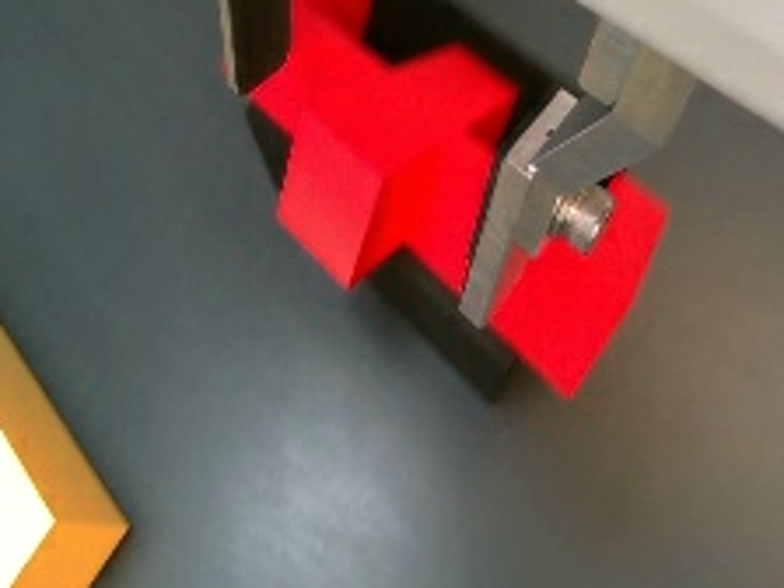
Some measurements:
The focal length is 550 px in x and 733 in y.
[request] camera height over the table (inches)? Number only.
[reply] 8.8
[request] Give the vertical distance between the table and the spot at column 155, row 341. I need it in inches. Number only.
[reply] 0.0
